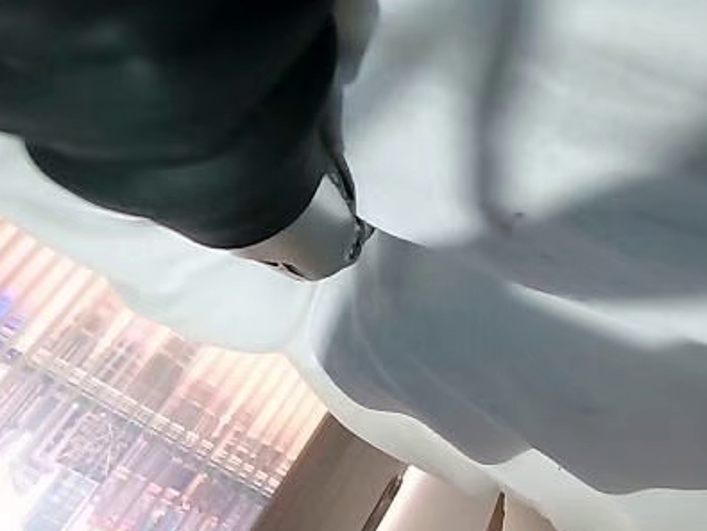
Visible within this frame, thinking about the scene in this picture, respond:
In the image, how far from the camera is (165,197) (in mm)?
83

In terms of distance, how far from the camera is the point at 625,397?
131mm

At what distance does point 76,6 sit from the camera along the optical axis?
0.265 feet

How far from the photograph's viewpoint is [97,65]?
84mm

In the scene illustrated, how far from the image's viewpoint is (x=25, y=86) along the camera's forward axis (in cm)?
8.6

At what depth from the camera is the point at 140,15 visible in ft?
0.27

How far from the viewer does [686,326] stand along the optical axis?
9.9 cm

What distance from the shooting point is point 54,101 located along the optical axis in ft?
0.28
